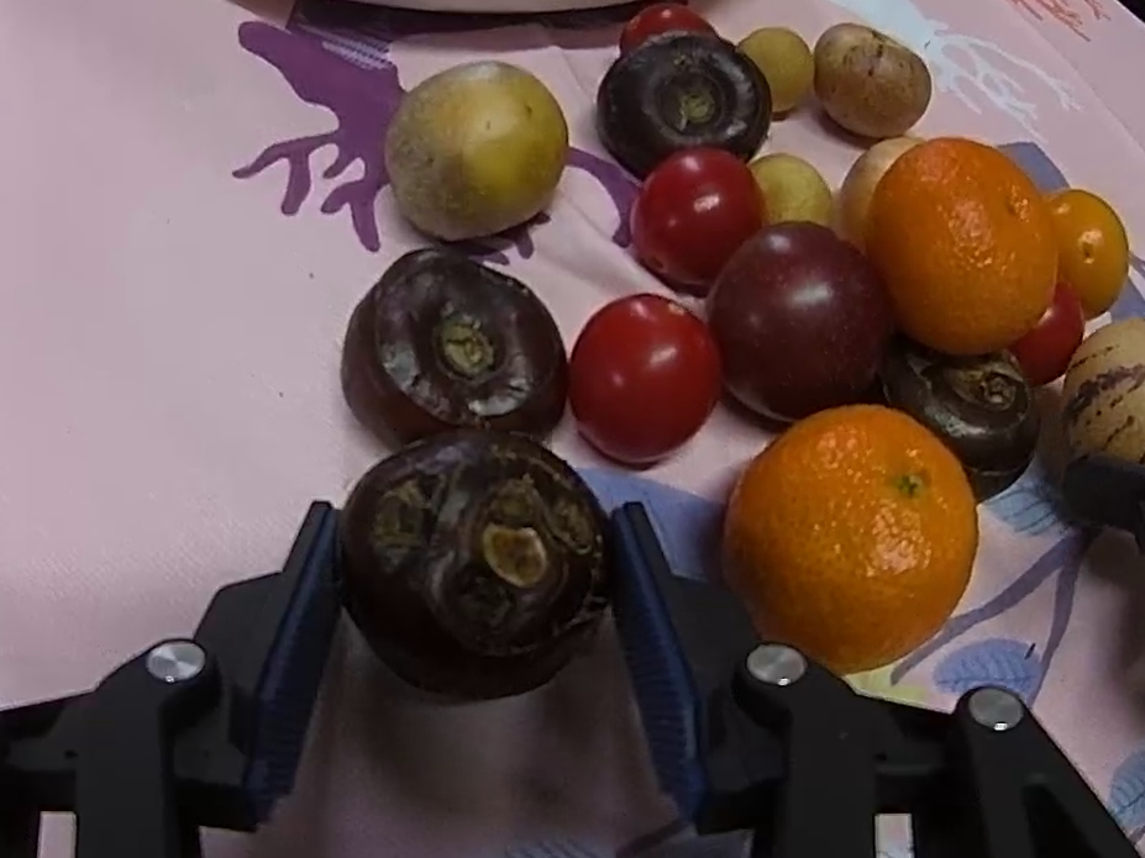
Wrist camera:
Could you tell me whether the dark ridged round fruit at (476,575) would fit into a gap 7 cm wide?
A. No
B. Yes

B

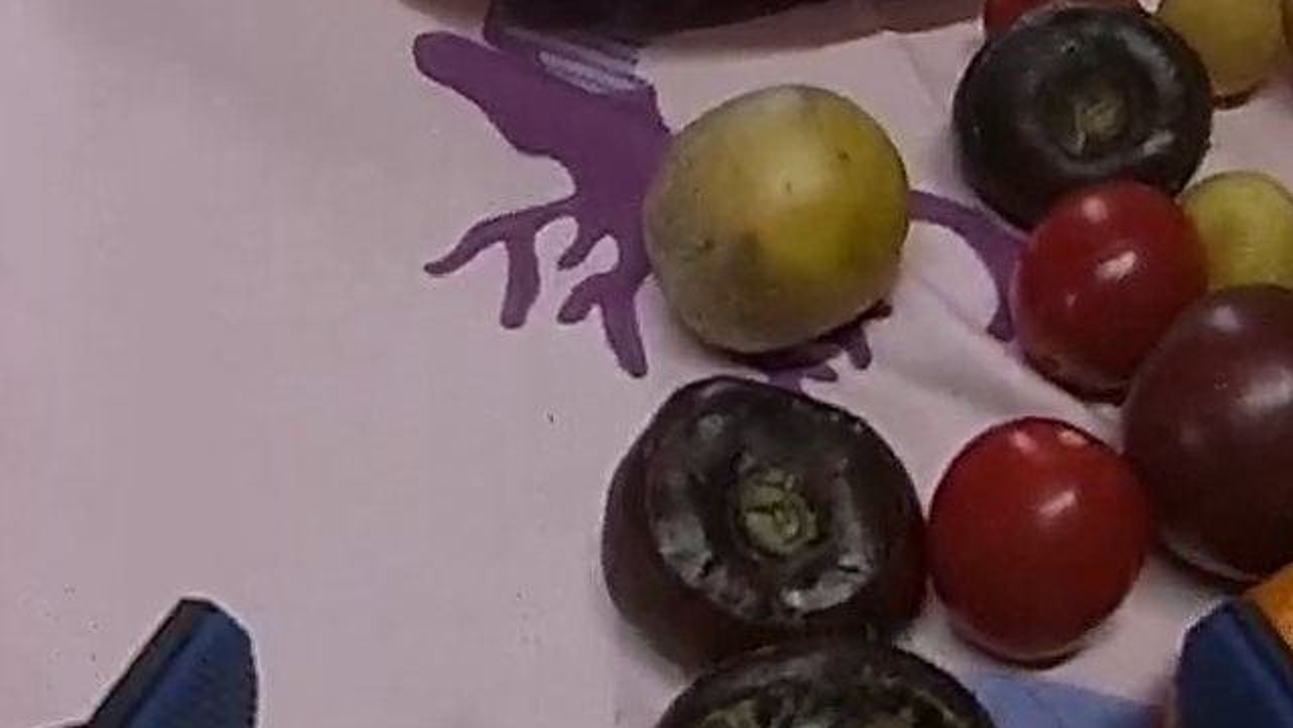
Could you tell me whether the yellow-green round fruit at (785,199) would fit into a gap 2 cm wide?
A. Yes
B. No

B

